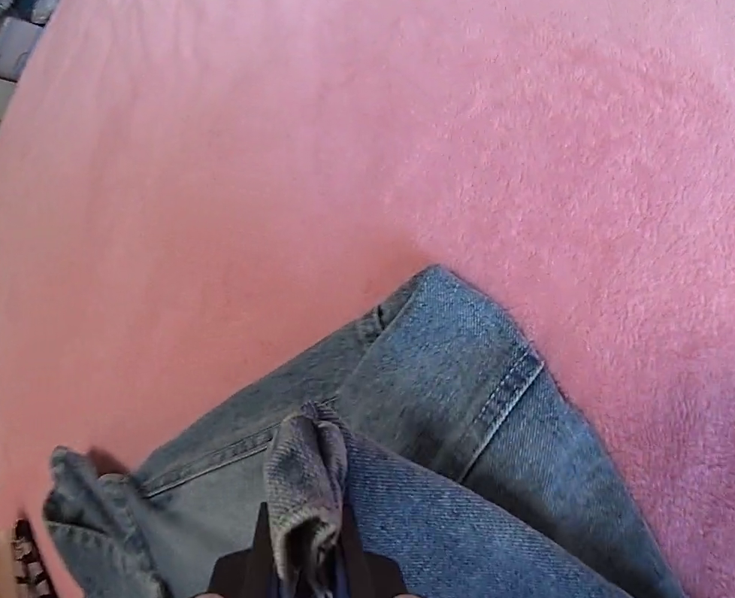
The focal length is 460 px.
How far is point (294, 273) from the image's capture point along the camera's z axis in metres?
0.220

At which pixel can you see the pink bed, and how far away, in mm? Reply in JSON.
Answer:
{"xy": [455, 104], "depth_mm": 188}

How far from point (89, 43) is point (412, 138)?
23.30 inches

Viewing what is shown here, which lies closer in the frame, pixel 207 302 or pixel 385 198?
pixel 385 198

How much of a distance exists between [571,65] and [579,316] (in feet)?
0.344

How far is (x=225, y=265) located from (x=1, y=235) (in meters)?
0.674

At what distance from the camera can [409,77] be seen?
202mm

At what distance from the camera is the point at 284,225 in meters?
0.228

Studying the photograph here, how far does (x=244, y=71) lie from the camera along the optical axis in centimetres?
27.1

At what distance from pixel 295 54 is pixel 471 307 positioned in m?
0.188

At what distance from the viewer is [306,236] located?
0.721ft

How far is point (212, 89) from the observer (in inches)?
11.30

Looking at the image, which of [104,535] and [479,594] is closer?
[479,594]

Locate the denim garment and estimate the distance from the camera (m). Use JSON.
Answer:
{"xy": [455, 479], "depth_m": 0.150}

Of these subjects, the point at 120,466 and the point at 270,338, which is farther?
the point at 120,466

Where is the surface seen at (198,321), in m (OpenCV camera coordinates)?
(-0.097, 0.011, 0.254)

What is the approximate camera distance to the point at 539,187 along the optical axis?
16.5 centimetres

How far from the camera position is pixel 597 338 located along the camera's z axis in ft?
0.479

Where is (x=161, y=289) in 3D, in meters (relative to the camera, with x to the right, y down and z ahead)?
(-0.132, -0.010, 0.280)
